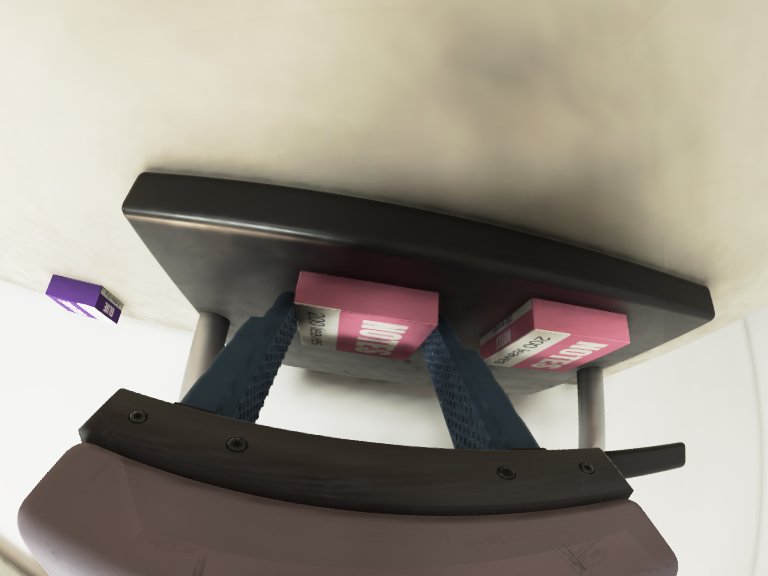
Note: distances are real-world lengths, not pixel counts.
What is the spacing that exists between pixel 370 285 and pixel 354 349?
0.068 meters

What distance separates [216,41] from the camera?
0.320 ft

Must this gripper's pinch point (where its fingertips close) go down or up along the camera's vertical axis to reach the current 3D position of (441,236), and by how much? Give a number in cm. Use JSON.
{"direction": "up", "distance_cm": 4.5}

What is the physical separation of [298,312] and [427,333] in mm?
71

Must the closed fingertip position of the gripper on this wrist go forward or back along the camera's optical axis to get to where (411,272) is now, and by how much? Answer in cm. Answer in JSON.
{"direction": "back", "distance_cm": 3.0}

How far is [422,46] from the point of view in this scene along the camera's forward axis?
0.099 metres

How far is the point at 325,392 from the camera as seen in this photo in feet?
1.509

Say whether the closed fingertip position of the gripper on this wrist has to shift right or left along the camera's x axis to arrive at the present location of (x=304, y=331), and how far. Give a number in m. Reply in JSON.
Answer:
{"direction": "left", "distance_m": 0.037}

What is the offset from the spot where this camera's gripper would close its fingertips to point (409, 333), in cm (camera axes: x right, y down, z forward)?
(2.7, 0.5, -0.8)

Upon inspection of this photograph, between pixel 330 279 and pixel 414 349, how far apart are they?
0.248 feet

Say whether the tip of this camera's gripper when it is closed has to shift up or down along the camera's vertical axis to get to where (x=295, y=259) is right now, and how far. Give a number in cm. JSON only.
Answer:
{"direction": "up", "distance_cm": 3.5}

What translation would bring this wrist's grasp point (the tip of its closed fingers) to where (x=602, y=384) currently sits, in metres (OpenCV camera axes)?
(0.228, 0.075, 0.092)

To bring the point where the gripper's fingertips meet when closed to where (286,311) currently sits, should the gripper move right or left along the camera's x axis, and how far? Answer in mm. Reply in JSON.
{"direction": "left", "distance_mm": 35}

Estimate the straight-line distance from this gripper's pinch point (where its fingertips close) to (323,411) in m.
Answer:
0.289

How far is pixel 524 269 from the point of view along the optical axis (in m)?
0.169

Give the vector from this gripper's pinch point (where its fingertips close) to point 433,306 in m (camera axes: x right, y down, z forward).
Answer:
(0.039, -0.011, -0.018)

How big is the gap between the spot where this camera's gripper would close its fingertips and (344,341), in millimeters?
26

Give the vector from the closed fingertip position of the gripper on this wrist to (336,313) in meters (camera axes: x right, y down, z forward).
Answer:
(-0.012, -0.007, -0.024)

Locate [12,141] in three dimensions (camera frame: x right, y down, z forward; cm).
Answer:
(-24.1, -9.5, 12.7)

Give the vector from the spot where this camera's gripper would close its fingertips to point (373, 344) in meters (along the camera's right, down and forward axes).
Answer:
(0.006, 0.015, 0.017)
